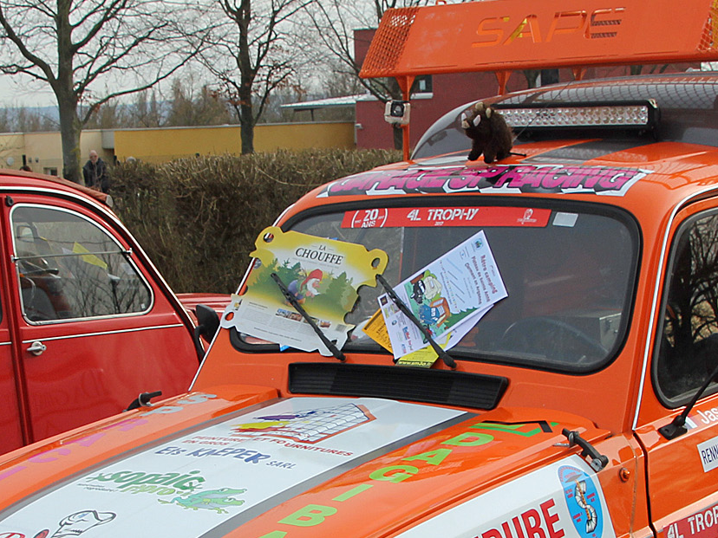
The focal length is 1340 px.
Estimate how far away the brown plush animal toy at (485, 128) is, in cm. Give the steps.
Opposite edges: (485, 102), (485, 162)
Physical size ≈ 20.4 cm
Size in pixels = 162 - 102 = 60 px
Depth = focal length × physical size / size in pixels = 1340 × 20.4 / 60 = 455.6 cm
